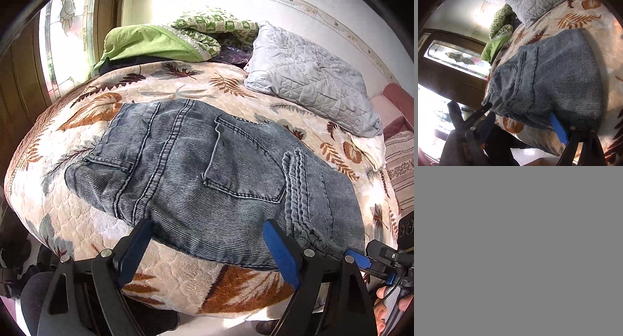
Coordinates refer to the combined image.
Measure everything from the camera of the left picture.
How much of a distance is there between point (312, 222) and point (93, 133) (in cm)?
35.1

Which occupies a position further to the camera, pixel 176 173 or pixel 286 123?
pixel 286 123

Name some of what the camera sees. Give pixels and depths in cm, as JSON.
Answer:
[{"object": "grey pillow", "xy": [310, 77], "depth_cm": 36.5}, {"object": "leaf-print bedspread", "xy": [181, 85], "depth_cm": 36.8}, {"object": "pants", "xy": [207, 176], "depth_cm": 15.6}]

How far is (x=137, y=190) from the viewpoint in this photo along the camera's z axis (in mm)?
130

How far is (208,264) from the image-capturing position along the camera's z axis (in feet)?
0.466

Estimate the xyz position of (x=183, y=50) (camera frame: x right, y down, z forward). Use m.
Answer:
(-0.073, -0.417, 0.392)

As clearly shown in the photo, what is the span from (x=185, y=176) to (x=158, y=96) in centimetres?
26.4

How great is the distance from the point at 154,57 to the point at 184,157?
0.458 m

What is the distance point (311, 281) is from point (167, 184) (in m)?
0.131

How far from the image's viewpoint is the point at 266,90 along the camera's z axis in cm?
43.8

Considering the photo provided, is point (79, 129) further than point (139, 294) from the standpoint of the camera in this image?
Yes

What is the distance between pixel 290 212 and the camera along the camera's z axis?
0.572 feet

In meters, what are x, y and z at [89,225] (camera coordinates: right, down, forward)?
(-0.132, 0.054, 0.137)

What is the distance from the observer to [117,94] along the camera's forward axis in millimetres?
273

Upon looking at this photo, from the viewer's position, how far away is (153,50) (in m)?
0.364

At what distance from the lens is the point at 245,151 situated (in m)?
0.206

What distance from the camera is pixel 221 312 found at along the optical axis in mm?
127

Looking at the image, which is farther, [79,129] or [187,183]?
[79,129]
